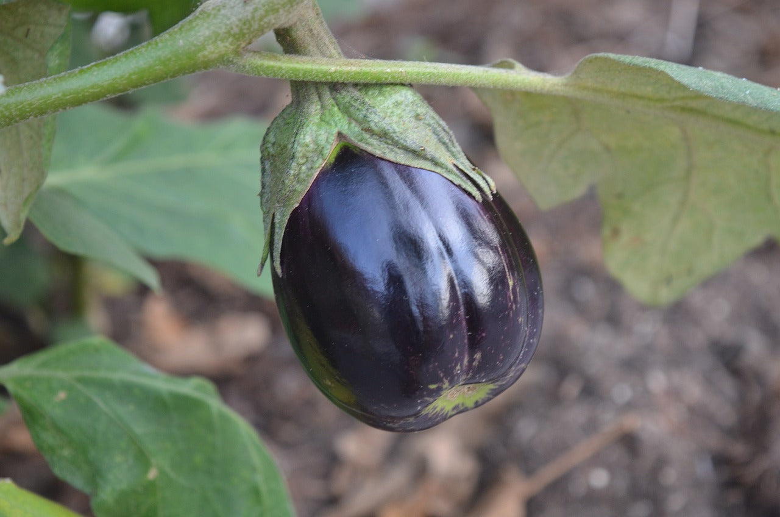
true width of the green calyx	0.069 metres.
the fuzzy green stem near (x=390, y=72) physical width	0.007 metres.
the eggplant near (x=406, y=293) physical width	0.090 metres.
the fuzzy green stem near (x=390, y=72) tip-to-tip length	0.113 metres.
